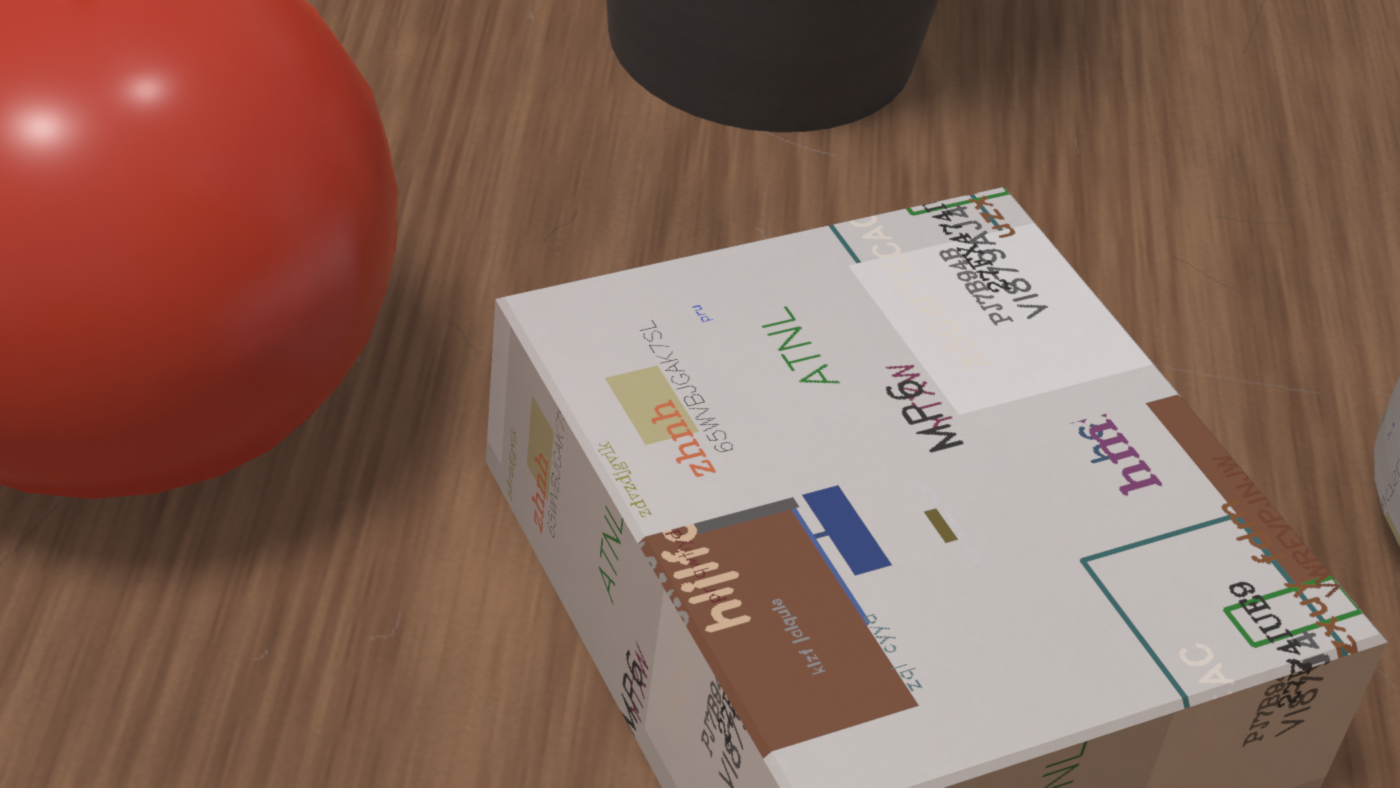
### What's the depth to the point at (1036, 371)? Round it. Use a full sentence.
The estimated depth of the point at (1036, 371) from the camera is 0.28 m.

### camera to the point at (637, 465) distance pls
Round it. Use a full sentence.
The point at (637, 465) lies at roughly 0.26 m from the camera.

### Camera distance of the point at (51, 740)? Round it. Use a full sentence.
The range from the camera to the point at (51, 740) is 0.26 m.

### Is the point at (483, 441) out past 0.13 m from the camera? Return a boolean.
True

